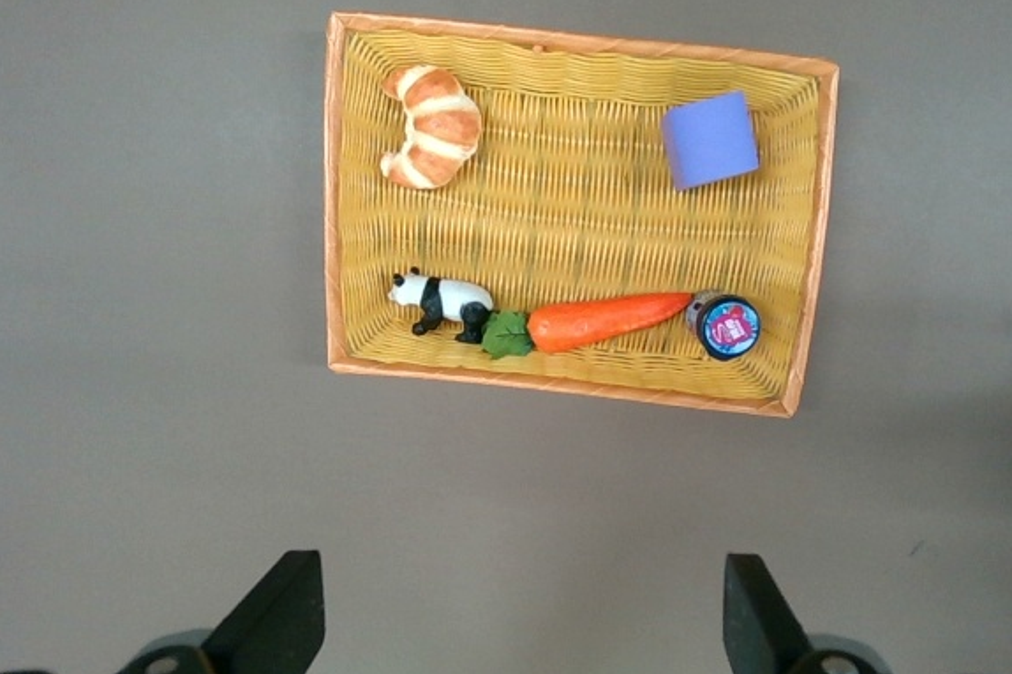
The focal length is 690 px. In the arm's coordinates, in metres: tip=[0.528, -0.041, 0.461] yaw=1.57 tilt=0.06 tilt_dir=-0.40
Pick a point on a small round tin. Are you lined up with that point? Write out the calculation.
Small round tin: pixel (723, 320)
Spot straight below the gripper: (567, 334)
Offset right in the picture ≈ 0.122 m
Offset up in the picture ≈ 0.018 m
Picture right, in the arm's axes = (cos(yaw), sin(yaw)) = (cos(1.57), sin(1.57)) = (0.001, 1.000)
Picture up, in the arm's axes = (-sin(yaw), cos(yaw)) = (-1.000, 0.001)
Move = offset right × picture right + offset up × picture up = 0.122 × (0.001, 1.000) + 0.018 × (-1.000, 0.001) = (-0.018, 0.122) m
New position = tip + move = (0.528, -0.041) + (-0.018, 0.122) = (0.510, 0.081) m
Distance to move = √((-0.018)² + 0.122²) = 0.123 m
Lined up (within 0.02 m)? 0.123 ≥ 0.02, so no
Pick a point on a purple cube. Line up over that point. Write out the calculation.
Purple cube: pixel (707, 134)
Spot straight below the gripper: (567, 334)
Offset right in the picture ≈ 0.111 m
Offset up in the picture ≈ 0.159 m
Picture right, in the arm's axes = (cos(yaw), sin(yaw)) = (cos(1.57), sin(1.57)) = (0.001, 1.000)
Picture up, in the arm's axes = (-sin(yaw), cos(yaw)) = (-1.000, 0.001)
Move = offset right × picture right + offset up × picture up = 0.111 × (0.001, 1.000) + 0.159 × (-1.000, 0.001) = (-0.159, 0.111) m
New position = tip + move = (0.528, -0.041) + (-0.159, 0.111) = (0.369, 0.070) m
Distance to move = √((-0.159)² + 0.111²) = 0.194 m
Lined up already (within 0.02 m)? 0.194 ≥ 0.02, so no
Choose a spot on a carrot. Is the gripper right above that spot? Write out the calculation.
Carrot: pixel (579, 323)
Spot straight below the gripper: (567, 334)
Offset right in the picture ≈ 0.010 m
Offset up in the picture ≈ 0.009 m
Picture right, in the arm's axes = (cos(yaw), sin(yaw)) = (cos(1.57), sin(1.57)) = (0.001, 1.000)
Picture up, in the arm's axes = (-sin(yaw), cos(yaw)) = (-1.000, 0.001)
Move = offset right × picture right + offset up × picture up = 0.010 × (0.001, 1.000) + 0.009 × (-1.000, 0.001) = (-0.009, 0.010) m
New position = tip + move = (0.528, -0.041) + (-0.009, 0.010) = (0.519, -0.031) m
Distance to move = √((-0.009)² + 0.010²) = 0.013 m
Lined up (within 0.02 m)? 0.013 < 0.02, so yes
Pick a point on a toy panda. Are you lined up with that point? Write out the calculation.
Toy panda: pixel (464, 302)
Spot straight below the gripper: (567, 334)
Offset right in the picture ≈ -0.088 m
Offset up in the picture ≈ 0.029 m
Picture right, in the arm's axes = (cos(yaw), sin(yaw)) = (cos(1.57), sin(1.57)) = (0.001, 1.000)
Picture up, in the arm's axes = (-sin(yaw), cos(yaw)) = (-1.000, 0.001)
Move = offset right × picture right + offset up × picture up = -0.088 × (0.001, 1.000) + 0.029 × (-1.000, 0.001) = (-0.029, -0.088) m
New position = tip + move = (0.528, -0.041) + (-0.029, -0.088) = (0.499, -0.129) m
Distance to move = √((-0.029)² + (-0.088)²) = 0.093 m
Lined up (within 0.02 m)? 0.093 ≥ 0.02, so no
